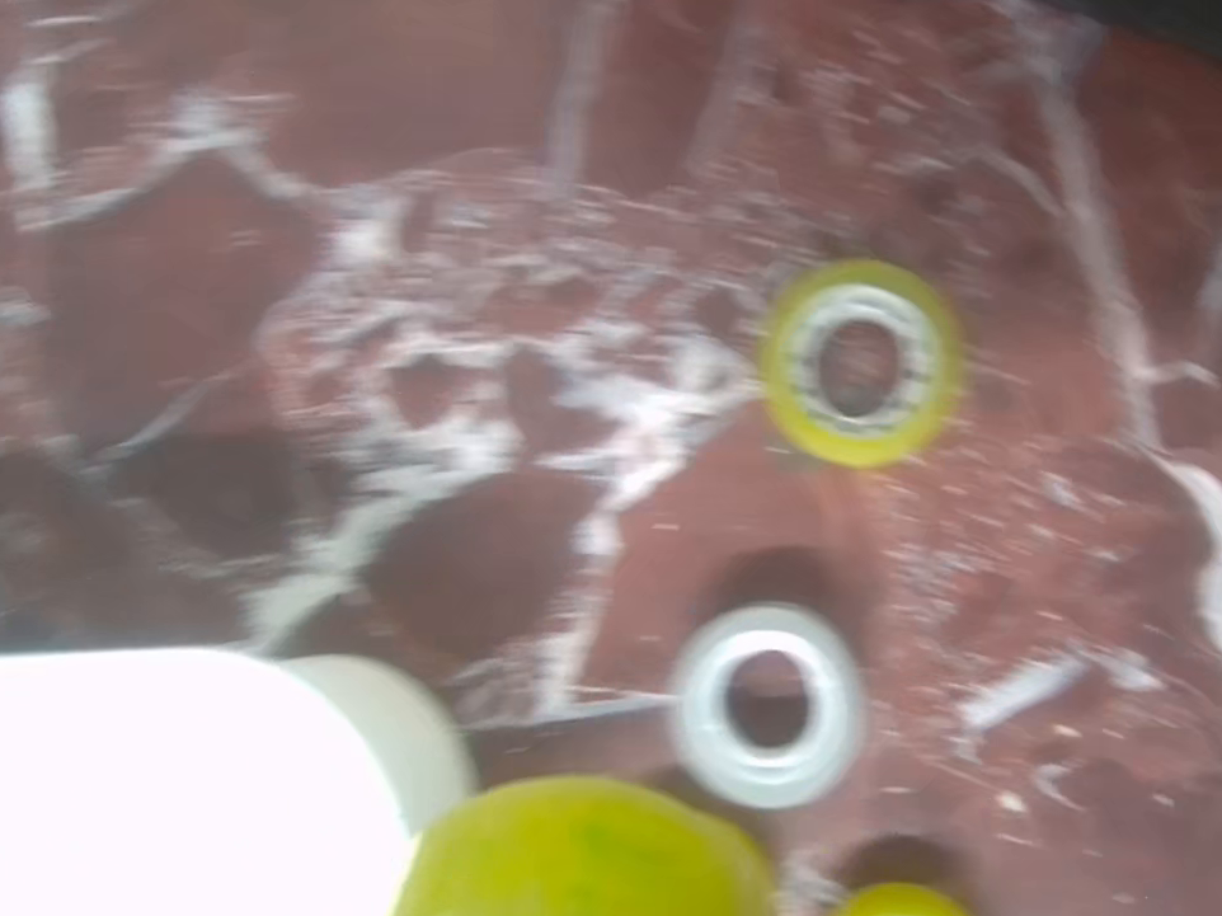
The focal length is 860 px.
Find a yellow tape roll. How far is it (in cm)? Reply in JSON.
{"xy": [859, 289], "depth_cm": 21.5}
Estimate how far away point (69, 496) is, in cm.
26.3
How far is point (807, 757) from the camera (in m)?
0.21
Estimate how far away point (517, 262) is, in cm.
24.6
